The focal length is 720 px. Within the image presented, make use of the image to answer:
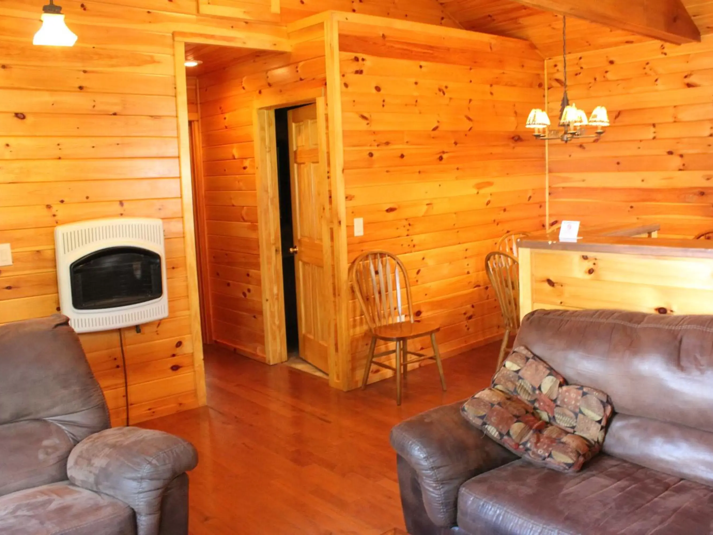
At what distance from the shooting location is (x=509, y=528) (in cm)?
223

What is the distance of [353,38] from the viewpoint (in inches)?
179

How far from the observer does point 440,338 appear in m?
5.43

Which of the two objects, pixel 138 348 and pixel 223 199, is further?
pixel 223 199

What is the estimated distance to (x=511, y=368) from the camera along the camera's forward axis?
2.81m

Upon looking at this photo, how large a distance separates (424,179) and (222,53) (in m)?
1.68

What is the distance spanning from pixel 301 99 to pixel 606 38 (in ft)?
8.11

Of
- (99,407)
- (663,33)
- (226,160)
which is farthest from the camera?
(226,160)

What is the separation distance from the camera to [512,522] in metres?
2.23

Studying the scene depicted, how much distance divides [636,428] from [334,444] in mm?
1787

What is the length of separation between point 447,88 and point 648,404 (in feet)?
10.7

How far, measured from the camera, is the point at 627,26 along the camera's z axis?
4188mm

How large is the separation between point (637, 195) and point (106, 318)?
4046mm

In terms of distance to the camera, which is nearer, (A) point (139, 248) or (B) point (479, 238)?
(A) point (139, 248)

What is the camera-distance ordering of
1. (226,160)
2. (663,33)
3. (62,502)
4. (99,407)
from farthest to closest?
(226,160) > (663,33) > (99,407) > (62,502)

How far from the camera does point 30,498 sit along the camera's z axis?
8.01ft

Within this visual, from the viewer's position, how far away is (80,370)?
284 cm

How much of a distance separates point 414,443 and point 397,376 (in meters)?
1.99

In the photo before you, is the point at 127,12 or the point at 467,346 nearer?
the point at 127,12

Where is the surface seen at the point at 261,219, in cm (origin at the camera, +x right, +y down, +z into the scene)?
(-70, -35, 529)

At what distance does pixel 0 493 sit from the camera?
2.54 m

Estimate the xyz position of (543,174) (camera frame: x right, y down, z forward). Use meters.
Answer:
(1.61, -0.80, 6.15)

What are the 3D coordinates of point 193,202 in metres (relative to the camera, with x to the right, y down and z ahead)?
(-1.36, -0.54, 6.02)
